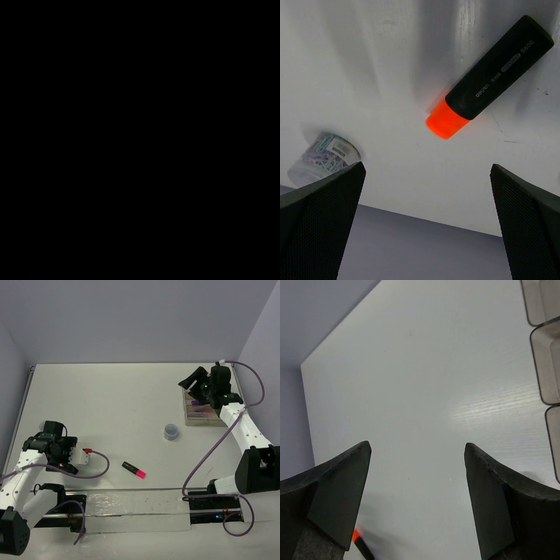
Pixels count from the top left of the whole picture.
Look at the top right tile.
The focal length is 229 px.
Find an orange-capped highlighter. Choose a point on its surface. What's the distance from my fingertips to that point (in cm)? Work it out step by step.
Where the fingertips would meet: at (426, 168), depth ≈ 14.9 cm
Orange-capped highlighter: at (489, 76), depth ≈ 14.4 cm
Forward = object depth - fingertip depth = 14.4 - 14.9 = -0.5 cm
Right of the fingertips ≈ 4.0 cm
Down from the fingertips ≈ -5.9 cm
Straight-line distance = sqrt(forward^2 + right^2 + down^2) = sqrt((-0.5)^2 + 4.0^2 + (-5.9)^2) = 7.1 cm
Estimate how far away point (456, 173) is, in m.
0.252
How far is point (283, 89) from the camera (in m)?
0.226
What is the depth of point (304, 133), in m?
0.275
